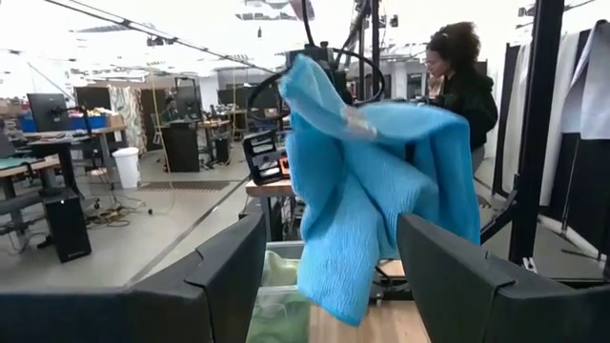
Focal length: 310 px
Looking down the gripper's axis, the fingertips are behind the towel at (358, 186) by 9.9cm.
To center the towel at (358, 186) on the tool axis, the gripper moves 2.5cm to the right and 2.4cm down.
